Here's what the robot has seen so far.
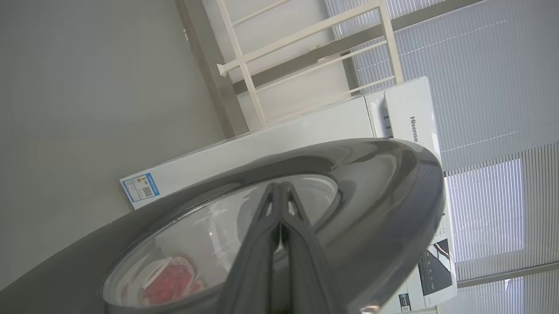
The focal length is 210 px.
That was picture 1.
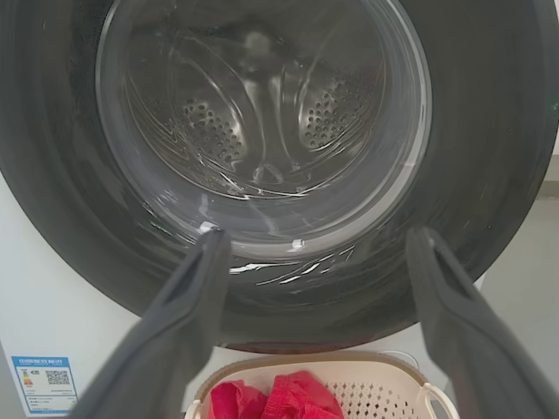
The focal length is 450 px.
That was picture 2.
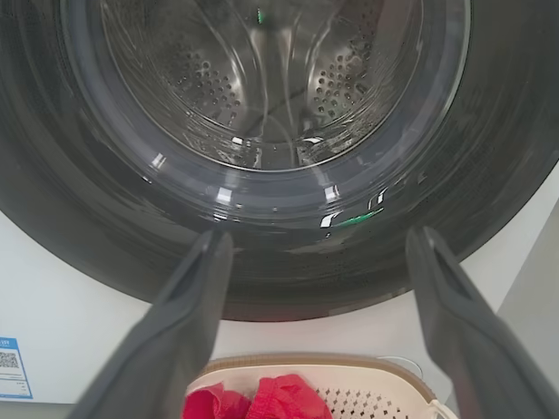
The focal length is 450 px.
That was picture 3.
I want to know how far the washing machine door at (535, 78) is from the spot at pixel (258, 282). 275 millimeters
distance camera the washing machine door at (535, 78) 295 millimeters
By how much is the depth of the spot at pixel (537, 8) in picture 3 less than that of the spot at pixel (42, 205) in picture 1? 178 millimeters
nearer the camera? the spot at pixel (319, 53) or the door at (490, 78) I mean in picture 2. the door at (490, 78)
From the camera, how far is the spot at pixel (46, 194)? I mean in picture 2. 419 millimeters
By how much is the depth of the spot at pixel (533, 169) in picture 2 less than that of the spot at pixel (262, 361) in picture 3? 138 millimeters
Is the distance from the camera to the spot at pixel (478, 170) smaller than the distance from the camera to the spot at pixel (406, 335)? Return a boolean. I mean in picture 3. true
